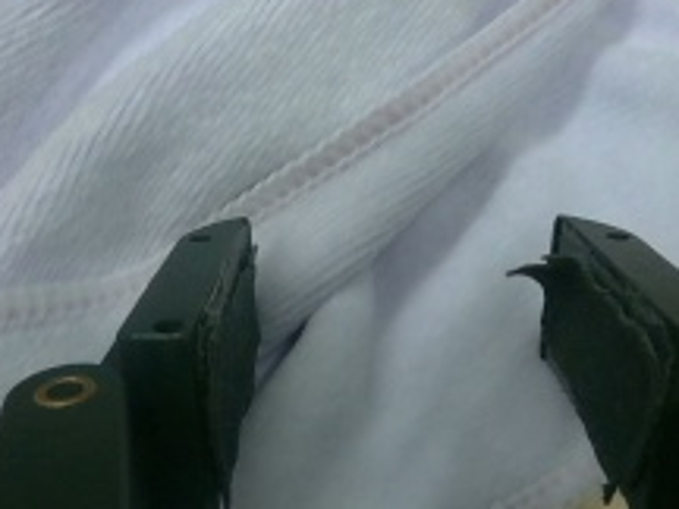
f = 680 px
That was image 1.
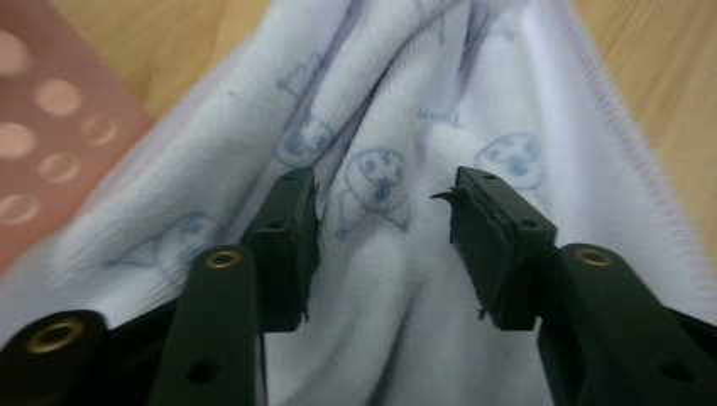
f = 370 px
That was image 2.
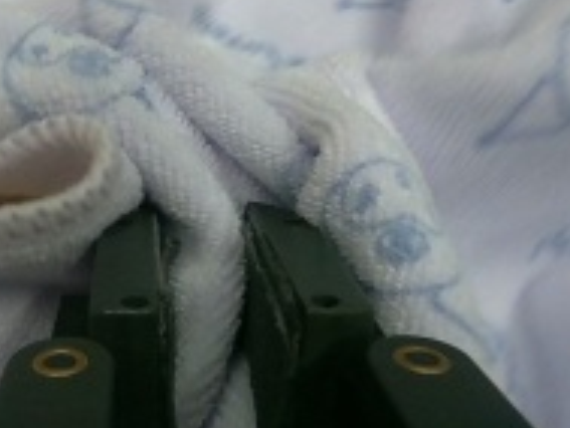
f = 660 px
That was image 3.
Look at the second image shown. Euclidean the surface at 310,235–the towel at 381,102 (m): 0.045
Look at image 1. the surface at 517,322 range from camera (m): 0.102
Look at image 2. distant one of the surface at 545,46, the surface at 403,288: surface at 545,46
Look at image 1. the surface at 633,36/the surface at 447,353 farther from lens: surface at 633,36
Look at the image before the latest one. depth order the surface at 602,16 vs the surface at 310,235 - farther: surface at 602,16
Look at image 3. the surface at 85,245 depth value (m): 0.093
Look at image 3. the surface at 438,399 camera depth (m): 0.070
